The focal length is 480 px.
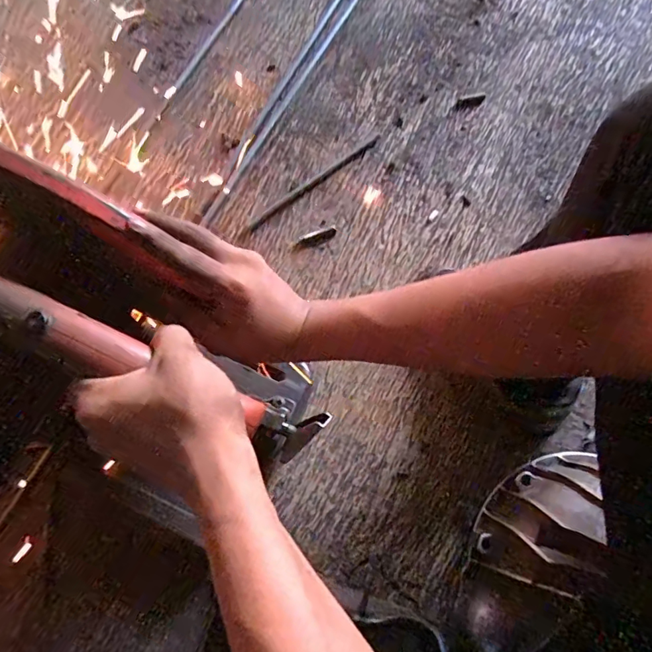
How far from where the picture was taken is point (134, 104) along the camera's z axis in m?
0.83

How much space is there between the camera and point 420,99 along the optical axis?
0.85m

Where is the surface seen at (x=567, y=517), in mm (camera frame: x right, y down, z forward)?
(277, 220, 550)

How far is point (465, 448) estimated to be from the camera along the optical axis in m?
0.68

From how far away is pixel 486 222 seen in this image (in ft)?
2.58

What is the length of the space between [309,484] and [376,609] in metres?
0.17

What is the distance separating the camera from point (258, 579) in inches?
8.57

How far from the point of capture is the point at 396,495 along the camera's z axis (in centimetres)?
66.2

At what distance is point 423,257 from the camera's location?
757mm

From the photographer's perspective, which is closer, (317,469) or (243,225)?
(317,469)

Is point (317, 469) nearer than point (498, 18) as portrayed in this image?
Yes

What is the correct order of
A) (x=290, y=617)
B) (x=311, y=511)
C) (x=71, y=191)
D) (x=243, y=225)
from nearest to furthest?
(x=290, y=617), (x=71, y=191), (x=311, y=511), (x=243, y=225)

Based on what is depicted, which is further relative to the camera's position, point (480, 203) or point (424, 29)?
point (424, 29)

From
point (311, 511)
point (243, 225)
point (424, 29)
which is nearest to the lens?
point (311, 511)

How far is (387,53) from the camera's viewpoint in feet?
2.90

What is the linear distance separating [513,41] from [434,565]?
906mm

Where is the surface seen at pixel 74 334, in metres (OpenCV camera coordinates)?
(-0.147, 0.005, 0.281)

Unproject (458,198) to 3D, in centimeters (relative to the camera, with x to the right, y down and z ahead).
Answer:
(21.8, -21.0, 79.2)

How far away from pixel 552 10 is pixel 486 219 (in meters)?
0.47

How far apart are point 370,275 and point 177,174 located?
0.36 meters

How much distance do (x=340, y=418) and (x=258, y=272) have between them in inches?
14.77

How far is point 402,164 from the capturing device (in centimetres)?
80.9

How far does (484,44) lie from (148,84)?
60.9 cm
